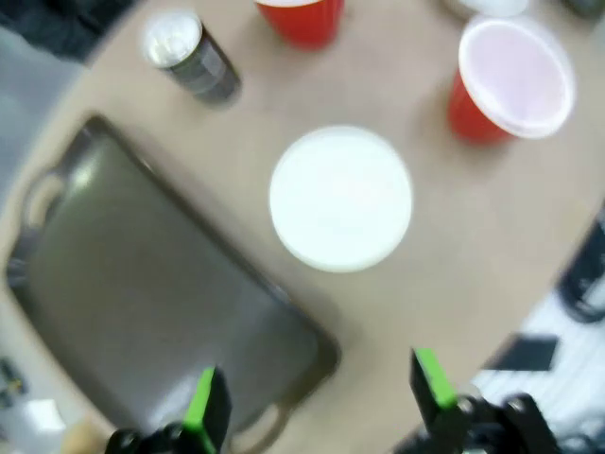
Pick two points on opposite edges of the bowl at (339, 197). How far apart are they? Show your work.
True size ≈ 10.7 cm
Opposite edges: (268, 199), (412, 199)
Size in the image = 412 - 268 = 144 px
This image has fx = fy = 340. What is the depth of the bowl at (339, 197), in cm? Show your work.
Depth = focal length × true size / size in the image = 340 × 10.7 / 144 = 25.3 cm
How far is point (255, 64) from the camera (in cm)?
31.5
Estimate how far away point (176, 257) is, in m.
0.313
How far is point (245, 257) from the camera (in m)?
0.311
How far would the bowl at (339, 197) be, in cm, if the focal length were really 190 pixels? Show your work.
Depth = focal length × true size / size in the image = 190 × 10.7 / 144 = 14.1 cm
